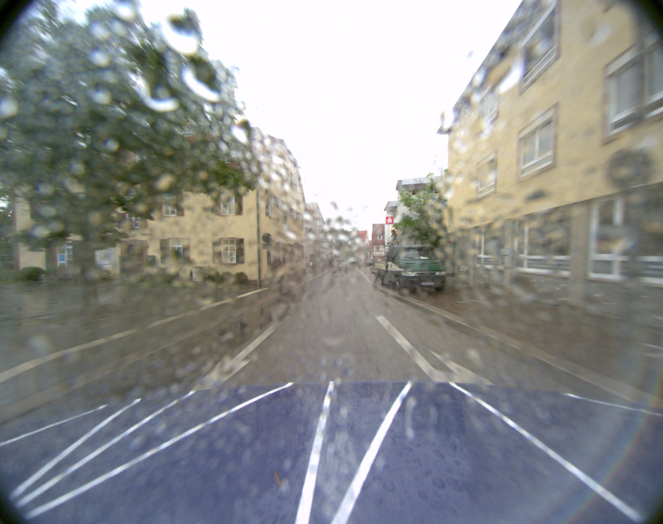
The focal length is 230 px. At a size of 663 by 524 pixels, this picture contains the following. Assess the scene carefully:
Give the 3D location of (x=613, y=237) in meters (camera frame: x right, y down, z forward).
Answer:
(13.92, -1.36, 11.54)

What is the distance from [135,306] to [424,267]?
11279 millimetres

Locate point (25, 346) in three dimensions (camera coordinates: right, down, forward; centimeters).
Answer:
(-633, 168, 480)

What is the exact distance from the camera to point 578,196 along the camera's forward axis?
6.48m

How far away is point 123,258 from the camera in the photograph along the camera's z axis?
1287cm

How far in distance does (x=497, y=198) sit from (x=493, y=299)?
14.8 feet

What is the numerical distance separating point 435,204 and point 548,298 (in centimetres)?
1584

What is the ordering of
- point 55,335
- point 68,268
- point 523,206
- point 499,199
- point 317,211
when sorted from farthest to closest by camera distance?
point 317,211 → point 68,268 → point 499,199 → point 523,206 → point 55,335

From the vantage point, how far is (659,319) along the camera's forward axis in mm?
4831

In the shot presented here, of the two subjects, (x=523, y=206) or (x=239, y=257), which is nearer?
(x=523, y=206)

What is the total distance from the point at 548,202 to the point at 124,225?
511 inches

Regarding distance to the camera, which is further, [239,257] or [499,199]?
[239,257]

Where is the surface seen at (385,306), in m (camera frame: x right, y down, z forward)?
(1.88, 1.49, 8.30)

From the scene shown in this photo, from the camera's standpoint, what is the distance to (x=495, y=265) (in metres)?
10.8

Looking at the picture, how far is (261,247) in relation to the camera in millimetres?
13806

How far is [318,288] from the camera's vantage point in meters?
14.8

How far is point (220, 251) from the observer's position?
1407 cm

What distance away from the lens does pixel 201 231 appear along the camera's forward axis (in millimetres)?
14132

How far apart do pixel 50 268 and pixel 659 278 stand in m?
25.5

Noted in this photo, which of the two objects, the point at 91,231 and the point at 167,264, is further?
the point at 167,264

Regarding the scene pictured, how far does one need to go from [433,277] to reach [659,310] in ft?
17.5

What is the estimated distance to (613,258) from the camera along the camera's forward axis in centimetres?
1158

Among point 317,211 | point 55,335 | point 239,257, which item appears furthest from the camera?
point 317,211
